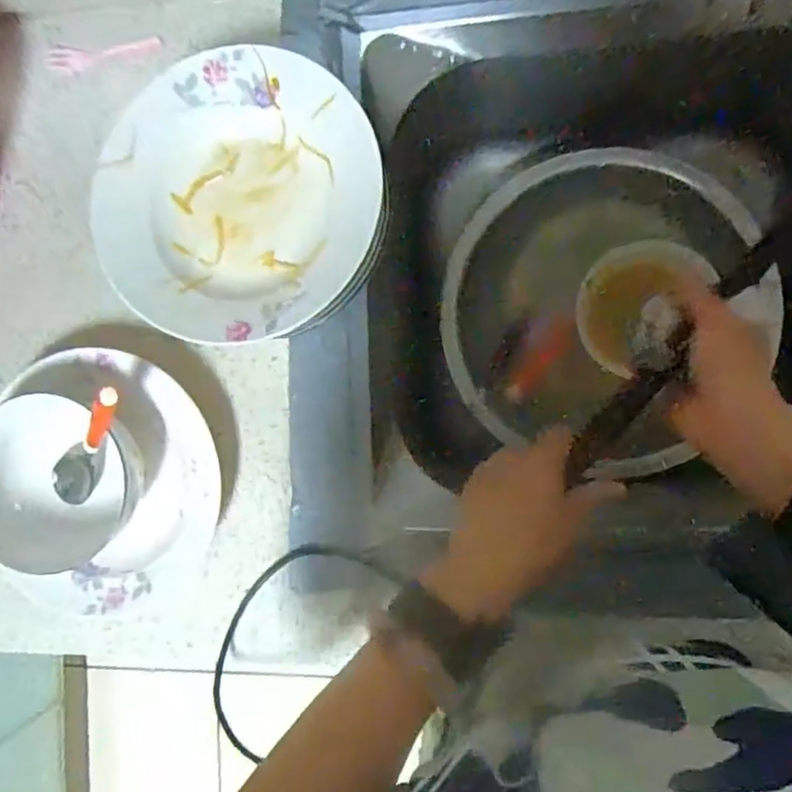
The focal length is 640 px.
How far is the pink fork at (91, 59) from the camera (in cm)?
51.7
